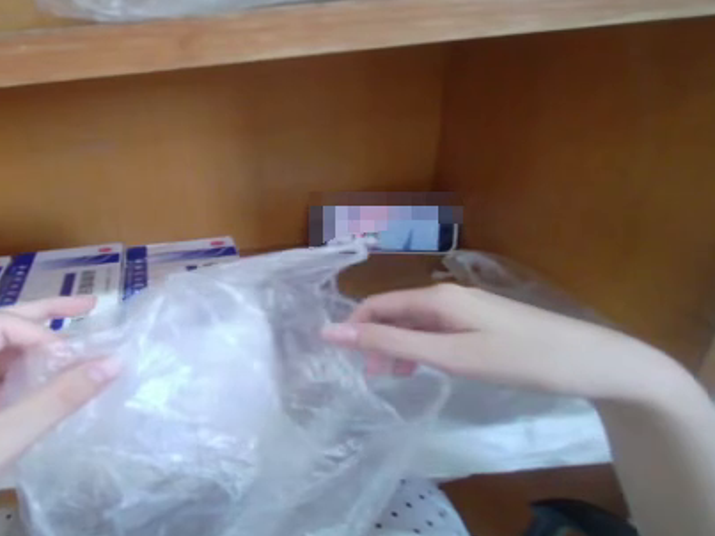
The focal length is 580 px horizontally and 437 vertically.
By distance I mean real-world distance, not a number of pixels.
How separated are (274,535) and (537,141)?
0.444 metres

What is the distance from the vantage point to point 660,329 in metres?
0.470

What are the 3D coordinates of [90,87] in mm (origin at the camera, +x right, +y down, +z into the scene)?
(-264, -242, 520)

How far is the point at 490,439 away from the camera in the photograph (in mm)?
408

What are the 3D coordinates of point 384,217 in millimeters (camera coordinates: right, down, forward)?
(25, -78, 687)

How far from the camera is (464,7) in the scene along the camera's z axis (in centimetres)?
23.6

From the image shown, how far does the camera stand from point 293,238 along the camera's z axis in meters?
0.700

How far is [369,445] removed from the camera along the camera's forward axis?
0.327 meters

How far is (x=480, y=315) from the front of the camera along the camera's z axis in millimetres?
285

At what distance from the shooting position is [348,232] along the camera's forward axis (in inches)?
27.12

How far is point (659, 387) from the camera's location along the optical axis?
267 mm

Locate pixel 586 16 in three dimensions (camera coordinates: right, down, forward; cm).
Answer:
(8.8, -13.5, 25.8)

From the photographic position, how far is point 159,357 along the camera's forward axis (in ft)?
0.764
